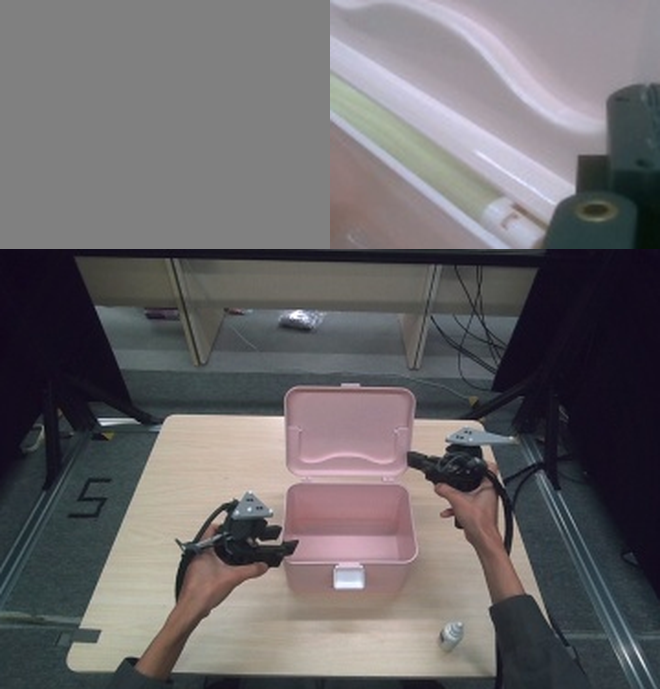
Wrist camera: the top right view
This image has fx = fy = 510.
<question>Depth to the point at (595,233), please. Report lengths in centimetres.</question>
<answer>6.5cm</answer>
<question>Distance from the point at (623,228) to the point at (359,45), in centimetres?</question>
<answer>21.1cm</answer>
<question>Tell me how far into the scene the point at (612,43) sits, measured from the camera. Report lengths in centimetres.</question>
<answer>16.0cm</answer>
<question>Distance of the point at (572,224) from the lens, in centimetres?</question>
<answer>6.7cm</answer>
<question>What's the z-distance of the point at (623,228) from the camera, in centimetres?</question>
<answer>6.4cm</answer>
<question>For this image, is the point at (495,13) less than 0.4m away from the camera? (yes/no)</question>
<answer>yes</answer>
